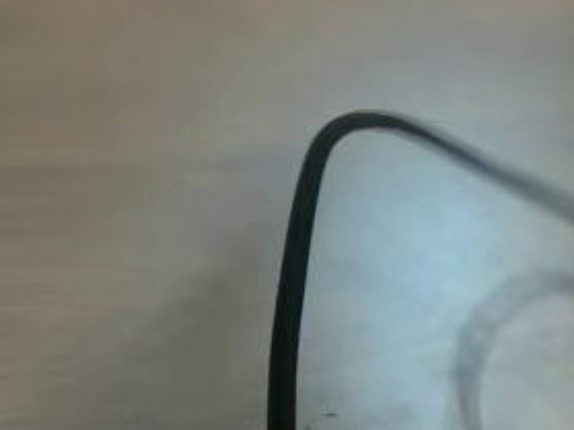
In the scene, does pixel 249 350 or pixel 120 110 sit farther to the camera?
pixel 120 110

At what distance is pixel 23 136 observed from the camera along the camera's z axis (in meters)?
0.41

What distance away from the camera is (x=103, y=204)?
401 millimetres

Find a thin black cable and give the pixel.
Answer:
(289, 272)

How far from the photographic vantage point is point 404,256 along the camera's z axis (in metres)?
0.39

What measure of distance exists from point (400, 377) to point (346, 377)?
0.100ft

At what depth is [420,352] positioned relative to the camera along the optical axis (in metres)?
0.38

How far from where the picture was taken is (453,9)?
1.356 feet

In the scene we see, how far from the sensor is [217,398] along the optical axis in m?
0.38

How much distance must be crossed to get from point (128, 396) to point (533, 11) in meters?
0.34

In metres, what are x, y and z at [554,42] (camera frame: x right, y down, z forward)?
(0.163, -0.105, 0.408)

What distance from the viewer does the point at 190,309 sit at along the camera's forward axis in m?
0.39

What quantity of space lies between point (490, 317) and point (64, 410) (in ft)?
0.82

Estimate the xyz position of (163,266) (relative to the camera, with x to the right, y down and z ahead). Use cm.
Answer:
(-7.3, 3.0, 39.4)

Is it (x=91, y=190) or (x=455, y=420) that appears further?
(x=91, y=190)

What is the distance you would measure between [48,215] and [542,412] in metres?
0.31

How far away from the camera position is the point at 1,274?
396 millimetres
